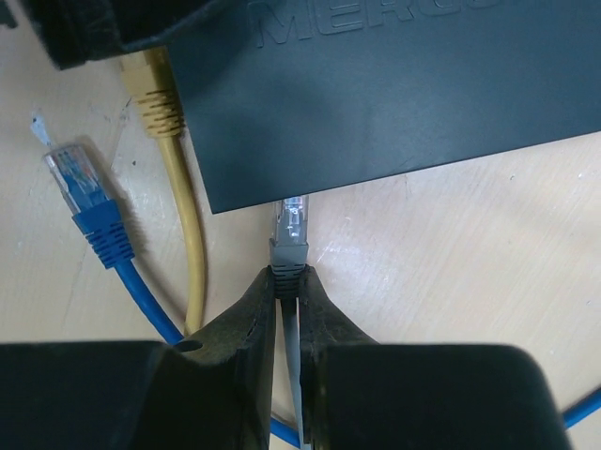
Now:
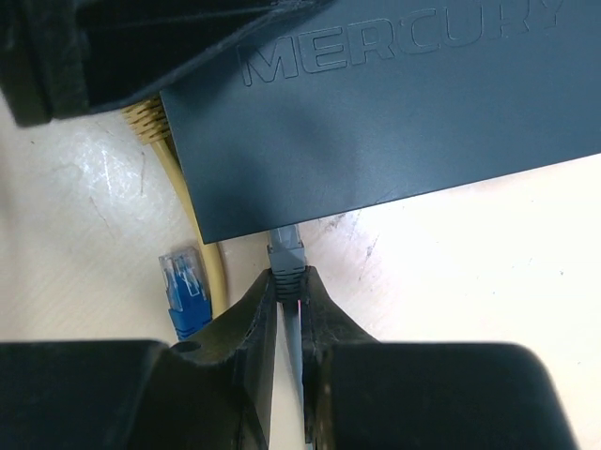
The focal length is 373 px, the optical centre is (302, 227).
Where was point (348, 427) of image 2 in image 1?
on the gripper
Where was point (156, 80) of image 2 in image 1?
moved
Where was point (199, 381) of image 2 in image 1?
on the gripper
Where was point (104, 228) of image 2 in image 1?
out of view
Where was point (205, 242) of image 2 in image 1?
moved
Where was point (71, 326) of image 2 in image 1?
out of view
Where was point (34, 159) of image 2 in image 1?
out of view
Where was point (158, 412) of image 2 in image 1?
on the gripper
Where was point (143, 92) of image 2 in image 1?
moved
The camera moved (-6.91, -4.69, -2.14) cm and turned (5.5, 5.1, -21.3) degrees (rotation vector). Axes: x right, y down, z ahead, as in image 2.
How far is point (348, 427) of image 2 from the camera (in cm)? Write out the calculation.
Match in image 1: it moves with the camera, so can't triangulate
Depth ≈ 3.6 cm
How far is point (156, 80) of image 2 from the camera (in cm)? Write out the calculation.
Match in image 1: it moved, so can't triangulate
Depth ≈ 6.8 cm
